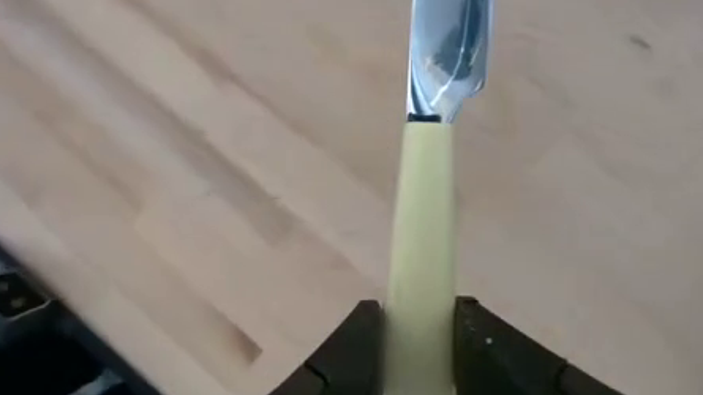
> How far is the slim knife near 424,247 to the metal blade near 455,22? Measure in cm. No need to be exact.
4
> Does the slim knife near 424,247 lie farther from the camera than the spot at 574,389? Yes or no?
yes
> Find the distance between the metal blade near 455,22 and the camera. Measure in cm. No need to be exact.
10
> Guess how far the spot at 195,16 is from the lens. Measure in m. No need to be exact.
0.36
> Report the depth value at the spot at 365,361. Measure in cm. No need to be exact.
7
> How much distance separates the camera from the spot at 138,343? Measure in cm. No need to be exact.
41
